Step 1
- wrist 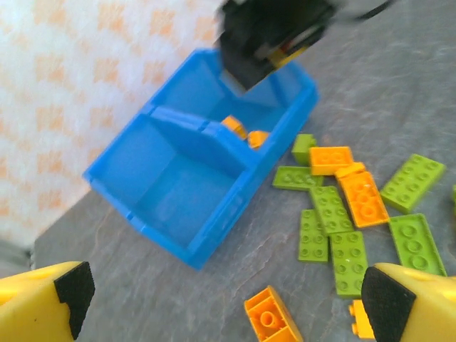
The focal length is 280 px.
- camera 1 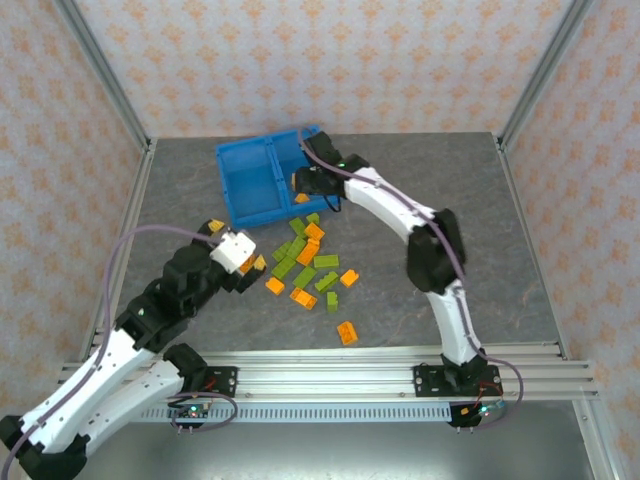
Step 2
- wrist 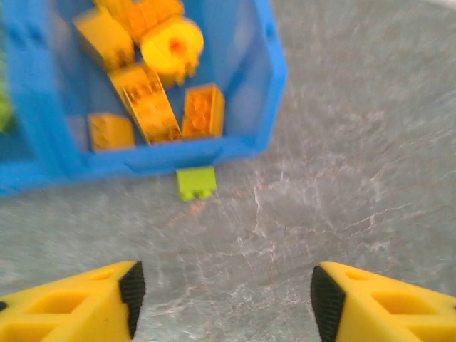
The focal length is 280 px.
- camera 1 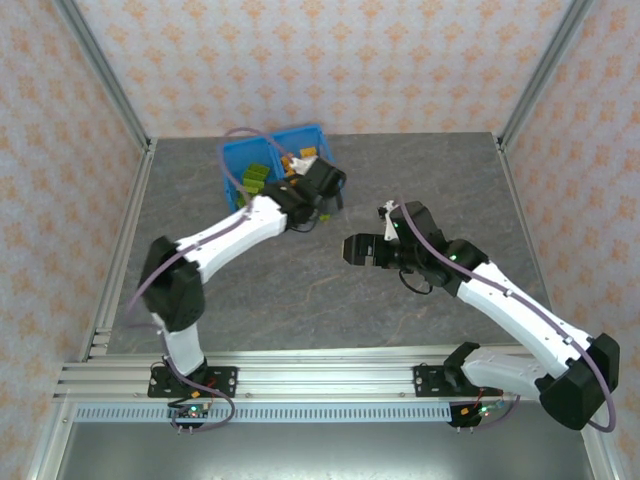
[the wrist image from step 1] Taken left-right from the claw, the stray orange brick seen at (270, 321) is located 4cm to the right.
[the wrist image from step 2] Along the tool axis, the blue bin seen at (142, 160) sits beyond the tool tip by 12cm.
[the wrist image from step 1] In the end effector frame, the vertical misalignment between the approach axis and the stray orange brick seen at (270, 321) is 18cm down.
